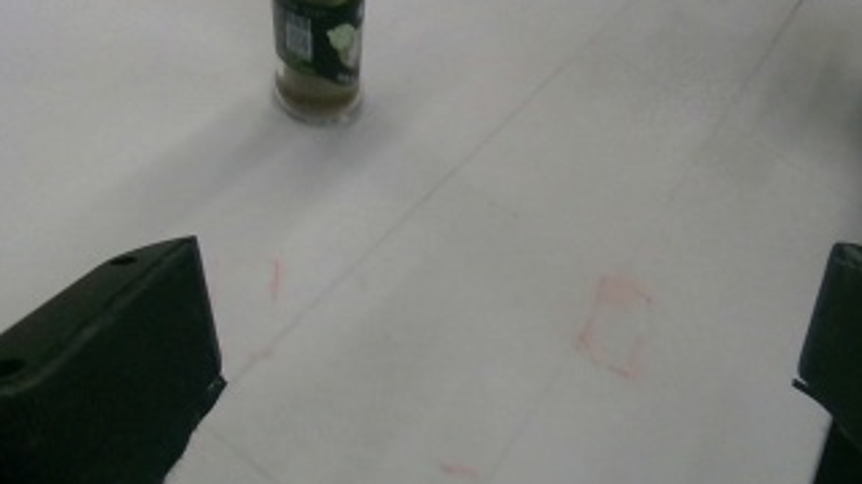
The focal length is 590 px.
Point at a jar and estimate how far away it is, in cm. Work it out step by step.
Location: (320, 58)
Opposite edges: (276, 51), (360, 51)
Size in the image = 360 - 276 = 84 px
Actual size ≈ 3.5 cm
Distance from the camera = focal length · actual size / size in the image = 590 · 3.5 / 84 = 24.6 cm
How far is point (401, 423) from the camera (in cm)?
21.0
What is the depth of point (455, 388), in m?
0.221
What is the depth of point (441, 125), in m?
0.291
